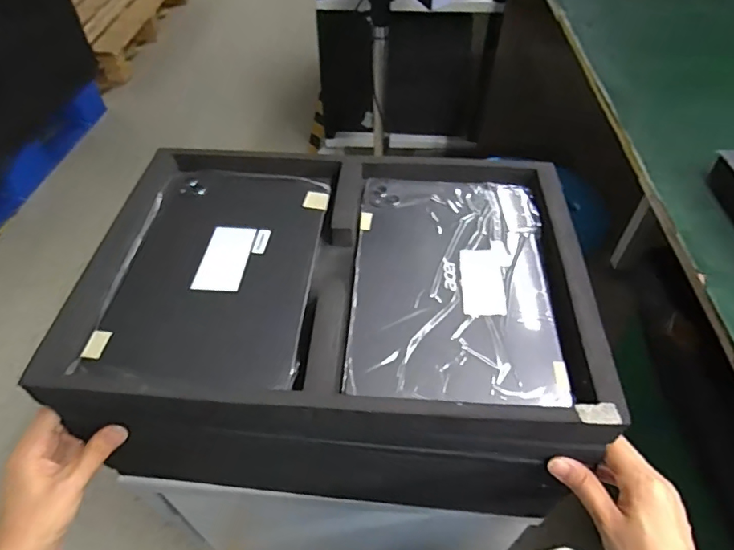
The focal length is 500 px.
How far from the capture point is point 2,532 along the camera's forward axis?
1.176 ft

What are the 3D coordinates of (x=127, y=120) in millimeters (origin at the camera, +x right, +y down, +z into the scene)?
(-972, -628, 2016)

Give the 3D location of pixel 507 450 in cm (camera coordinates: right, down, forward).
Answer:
(10.4, 13.0, 36.8)

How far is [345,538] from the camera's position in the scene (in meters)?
0.926

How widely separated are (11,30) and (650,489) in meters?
1.900

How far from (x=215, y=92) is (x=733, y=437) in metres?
2.175

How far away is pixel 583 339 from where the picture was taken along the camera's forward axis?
0.380 meters

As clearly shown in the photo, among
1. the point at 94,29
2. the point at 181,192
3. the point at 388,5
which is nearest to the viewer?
the point at 181,192

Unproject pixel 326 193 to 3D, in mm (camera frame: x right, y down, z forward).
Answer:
(-43, -86, 525)

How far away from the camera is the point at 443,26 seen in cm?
130.8

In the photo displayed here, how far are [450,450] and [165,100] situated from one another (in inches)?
85.19

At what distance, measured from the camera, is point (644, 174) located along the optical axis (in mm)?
588

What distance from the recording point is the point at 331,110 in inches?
59.59

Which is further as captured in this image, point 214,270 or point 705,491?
point 705,491

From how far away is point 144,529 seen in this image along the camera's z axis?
38.28 inches

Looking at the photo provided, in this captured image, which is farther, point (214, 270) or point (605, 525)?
point (214, 270)

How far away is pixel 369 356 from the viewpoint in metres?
0.389

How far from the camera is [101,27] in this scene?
84.00 inches

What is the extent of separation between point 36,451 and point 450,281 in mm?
361

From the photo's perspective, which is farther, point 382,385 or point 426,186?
point 426,186

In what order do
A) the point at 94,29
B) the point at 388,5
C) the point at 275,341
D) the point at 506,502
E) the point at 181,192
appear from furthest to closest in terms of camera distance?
the point at 94,29 → the point at 388,5 → the point at 181,192 → the point at 506,502 → the point at 275,341

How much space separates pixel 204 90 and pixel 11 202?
0.907 m

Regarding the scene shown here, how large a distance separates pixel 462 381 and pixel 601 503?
124mm
